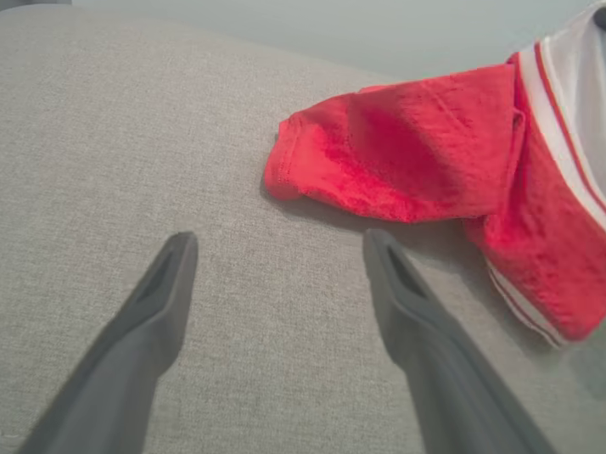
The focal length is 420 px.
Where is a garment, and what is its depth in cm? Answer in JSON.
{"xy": [511, 146], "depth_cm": 24.0}
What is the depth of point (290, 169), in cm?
26.0
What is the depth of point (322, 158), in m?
0.275
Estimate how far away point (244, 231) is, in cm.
24.5
